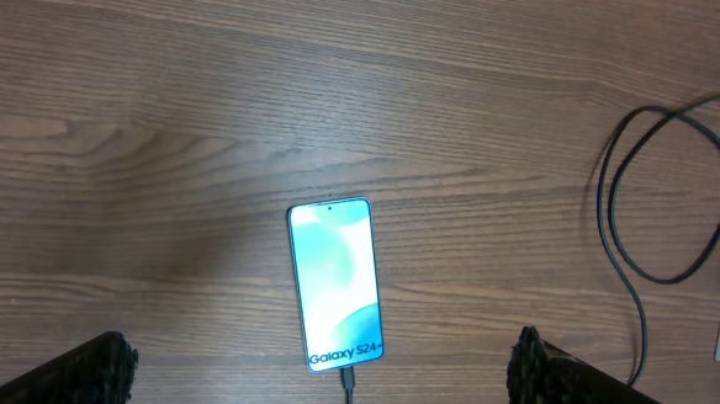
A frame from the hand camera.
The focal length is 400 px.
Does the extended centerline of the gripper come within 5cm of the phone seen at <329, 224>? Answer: no
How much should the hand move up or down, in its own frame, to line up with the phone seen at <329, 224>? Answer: down: 9.5cm
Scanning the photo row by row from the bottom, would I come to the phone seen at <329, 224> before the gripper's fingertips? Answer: no
